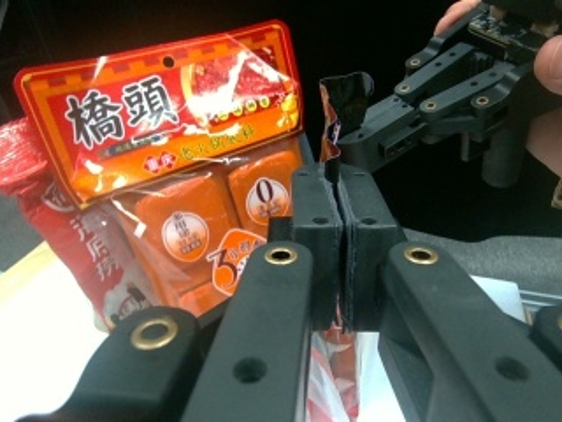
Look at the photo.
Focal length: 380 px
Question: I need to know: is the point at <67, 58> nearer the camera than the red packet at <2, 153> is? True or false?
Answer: false

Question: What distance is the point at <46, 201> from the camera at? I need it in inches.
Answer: 9.7

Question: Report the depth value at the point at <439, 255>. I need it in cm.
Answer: 7.5

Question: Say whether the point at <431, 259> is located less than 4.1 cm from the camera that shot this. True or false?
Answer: false

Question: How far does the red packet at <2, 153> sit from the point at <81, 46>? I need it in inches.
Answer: 45.6

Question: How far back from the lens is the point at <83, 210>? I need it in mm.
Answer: 252

